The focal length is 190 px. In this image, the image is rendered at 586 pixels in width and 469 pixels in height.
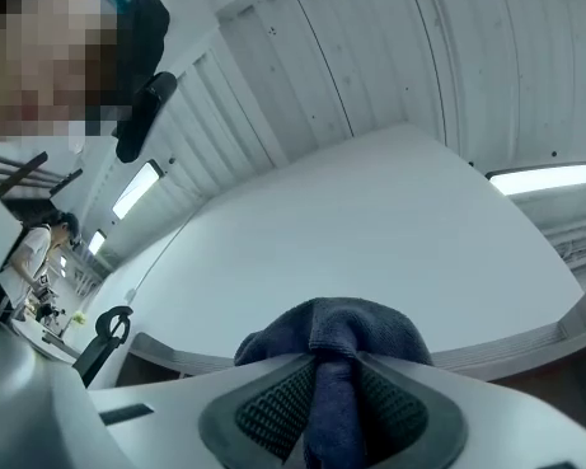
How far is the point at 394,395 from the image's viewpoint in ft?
0.172

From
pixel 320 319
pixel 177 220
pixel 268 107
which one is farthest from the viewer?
pixel 177 220

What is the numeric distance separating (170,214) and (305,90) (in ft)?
6.258

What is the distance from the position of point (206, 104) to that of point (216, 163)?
0.496 metres

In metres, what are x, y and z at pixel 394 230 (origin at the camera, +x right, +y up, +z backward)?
(0.238, 0.014, -0.413)

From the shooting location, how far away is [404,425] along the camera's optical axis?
0.142 ft

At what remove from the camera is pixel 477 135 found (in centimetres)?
103.3

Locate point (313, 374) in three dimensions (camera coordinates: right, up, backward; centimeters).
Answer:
(0.8, -7.5, -8.7)

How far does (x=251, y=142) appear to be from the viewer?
4.872ft

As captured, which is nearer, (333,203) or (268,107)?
(333,203)

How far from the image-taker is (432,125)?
3.658 feet

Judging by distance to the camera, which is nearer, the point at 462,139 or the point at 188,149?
the point at 462,139

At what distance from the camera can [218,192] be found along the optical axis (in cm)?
187.9

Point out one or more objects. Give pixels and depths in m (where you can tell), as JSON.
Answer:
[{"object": "hook", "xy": [109, 329]}, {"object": "cloth", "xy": [334, 380], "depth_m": 0.083}]

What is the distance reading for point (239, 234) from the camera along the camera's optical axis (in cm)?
86.7

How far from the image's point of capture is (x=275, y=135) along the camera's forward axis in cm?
140.3

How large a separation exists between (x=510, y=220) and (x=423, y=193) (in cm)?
24.2

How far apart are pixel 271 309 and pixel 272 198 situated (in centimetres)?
67.1
